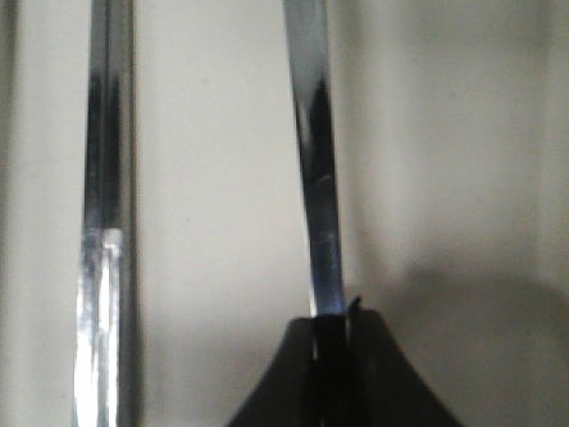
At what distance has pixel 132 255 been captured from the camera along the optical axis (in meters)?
0.147

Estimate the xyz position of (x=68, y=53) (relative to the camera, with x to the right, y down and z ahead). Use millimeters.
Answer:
(-50, -37, 150)

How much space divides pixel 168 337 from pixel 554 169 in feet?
0.298

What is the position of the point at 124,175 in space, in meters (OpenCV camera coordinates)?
(-0.036, -0.009, 0.145)

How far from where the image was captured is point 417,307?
0.133 metres

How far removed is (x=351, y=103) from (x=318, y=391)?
7.0cm

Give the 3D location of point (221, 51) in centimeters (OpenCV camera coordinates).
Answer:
(-1.4, -3.6, 14.2)

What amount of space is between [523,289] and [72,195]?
10.2cm

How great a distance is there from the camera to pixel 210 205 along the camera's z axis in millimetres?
143

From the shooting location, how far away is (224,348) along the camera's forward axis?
0.467 ft

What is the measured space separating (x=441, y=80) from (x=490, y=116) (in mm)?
13

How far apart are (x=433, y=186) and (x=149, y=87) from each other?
0.068m

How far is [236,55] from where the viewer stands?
14.2 cm

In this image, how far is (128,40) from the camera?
14.6cm

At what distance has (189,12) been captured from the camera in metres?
0.144

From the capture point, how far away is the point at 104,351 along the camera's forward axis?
0.478ft

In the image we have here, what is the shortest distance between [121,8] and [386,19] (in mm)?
60

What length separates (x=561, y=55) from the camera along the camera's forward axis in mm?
125
